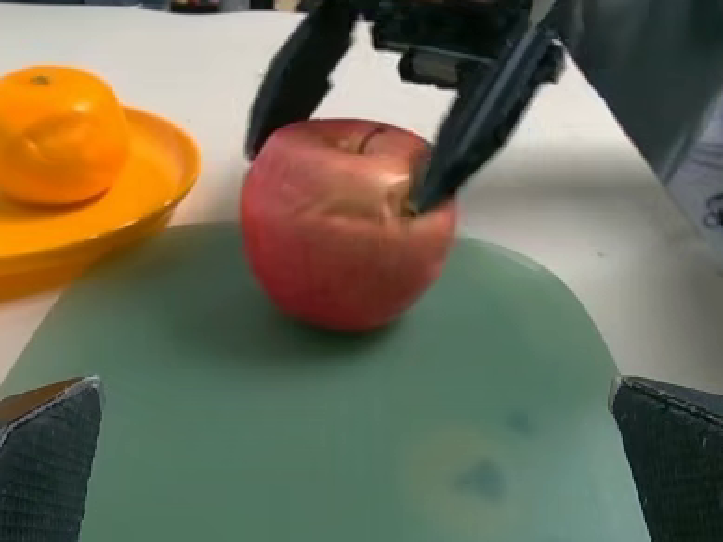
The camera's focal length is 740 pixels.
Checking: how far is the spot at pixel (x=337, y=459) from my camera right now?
23 centimetres
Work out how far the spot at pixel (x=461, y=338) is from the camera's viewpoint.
29 centimetres
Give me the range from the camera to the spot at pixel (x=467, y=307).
31 centimetres
